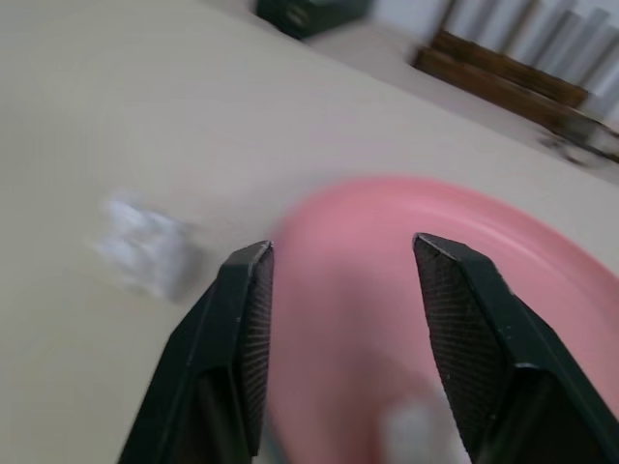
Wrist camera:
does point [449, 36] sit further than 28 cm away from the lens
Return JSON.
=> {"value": true}
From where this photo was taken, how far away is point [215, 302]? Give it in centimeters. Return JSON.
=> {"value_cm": 7}
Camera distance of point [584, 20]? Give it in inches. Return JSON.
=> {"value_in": 19}
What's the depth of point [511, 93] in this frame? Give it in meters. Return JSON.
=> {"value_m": 0.44}
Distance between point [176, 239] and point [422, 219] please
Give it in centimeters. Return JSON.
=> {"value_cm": 14}
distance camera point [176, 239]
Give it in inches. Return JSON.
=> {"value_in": 7}
